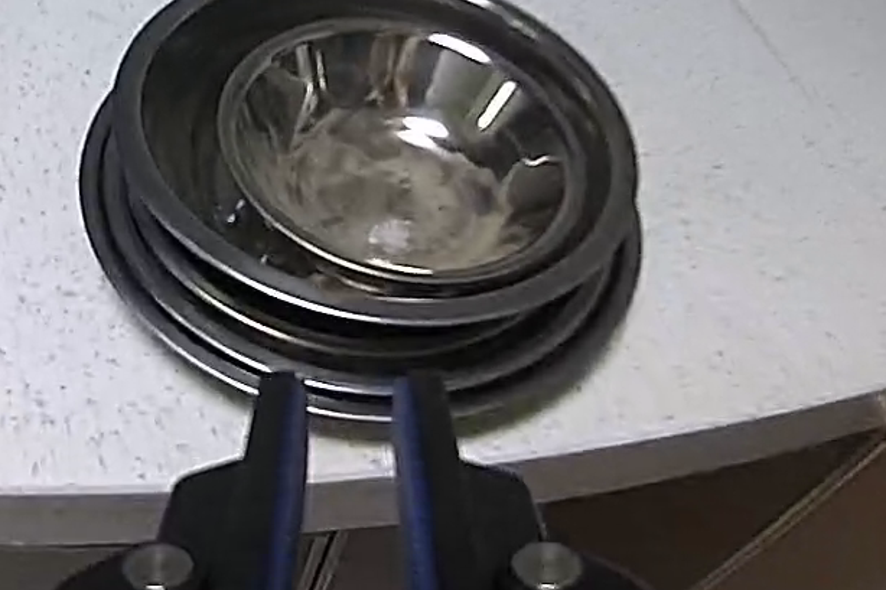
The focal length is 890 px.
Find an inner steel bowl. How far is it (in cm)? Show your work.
Pixel: (391, 146)
Endpoints: (218, 136), (582, 166)
Size in pixels = sqrt((582 - 218)^2 + (166 - 136)^2) = 365 px
Actual size: about 13.3 cm
Depth = focal length * actual size / size in pixels = 890 * 13.3 / 365 = 32.4 cm
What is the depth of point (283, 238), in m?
0.286
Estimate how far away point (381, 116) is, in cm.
36.8
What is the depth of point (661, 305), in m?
0.336
